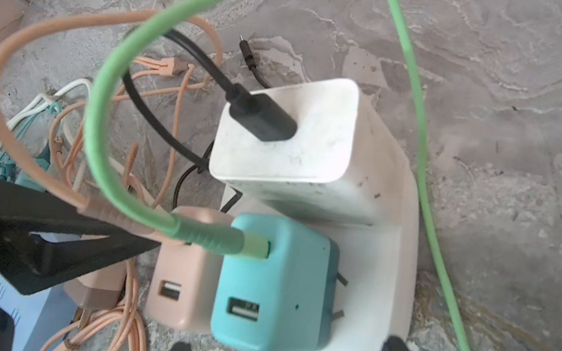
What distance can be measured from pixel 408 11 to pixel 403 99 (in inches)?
2.05

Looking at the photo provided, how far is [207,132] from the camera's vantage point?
27.4cm

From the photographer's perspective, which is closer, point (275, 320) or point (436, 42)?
point (275, 320)

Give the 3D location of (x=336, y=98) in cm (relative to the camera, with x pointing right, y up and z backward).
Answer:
(1.6, 2.2, -10.9)

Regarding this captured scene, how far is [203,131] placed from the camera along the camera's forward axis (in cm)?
27.7

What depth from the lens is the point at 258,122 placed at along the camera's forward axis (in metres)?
0.11

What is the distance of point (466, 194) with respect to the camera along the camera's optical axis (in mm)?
165

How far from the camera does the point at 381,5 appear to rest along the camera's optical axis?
0.22 metres

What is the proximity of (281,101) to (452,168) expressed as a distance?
9.6 centimetres

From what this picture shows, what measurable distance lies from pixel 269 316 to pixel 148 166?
0.22 meters

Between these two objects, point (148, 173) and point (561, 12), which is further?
point (148, 173)

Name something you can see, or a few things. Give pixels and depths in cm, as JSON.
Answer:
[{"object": "teal plug", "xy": [271, 284], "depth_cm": 11.7}, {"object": "socket", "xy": [369, 284], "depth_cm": 14.3}]

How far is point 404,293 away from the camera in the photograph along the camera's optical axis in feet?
0.48

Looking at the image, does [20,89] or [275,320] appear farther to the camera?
[20,89]

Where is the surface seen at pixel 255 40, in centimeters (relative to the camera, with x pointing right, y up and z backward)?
(-2.0, 9.6, -27.3)

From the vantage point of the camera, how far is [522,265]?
0.483 feet

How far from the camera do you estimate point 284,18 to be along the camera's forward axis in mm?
263

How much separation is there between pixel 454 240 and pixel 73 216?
6.18 inches
